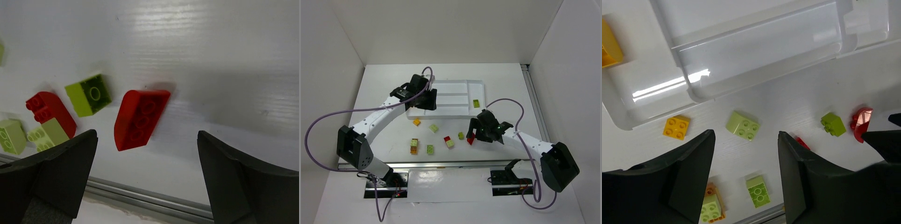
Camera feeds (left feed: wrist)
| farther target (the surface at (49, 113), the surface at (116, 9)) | The surface at (49, 113) |
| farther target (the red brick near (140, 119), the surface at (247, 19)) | The red brick near (140, 119) |
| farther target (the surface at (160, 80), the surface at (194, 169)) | The surface at (194, 169) |
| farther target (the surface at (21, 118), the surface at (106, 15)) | The surface at (21, 118) |
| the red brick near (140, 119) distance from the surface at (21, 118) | 20.9 centimetres |
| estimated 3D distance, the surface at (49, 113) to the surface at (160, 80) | 13.4 centimetres |
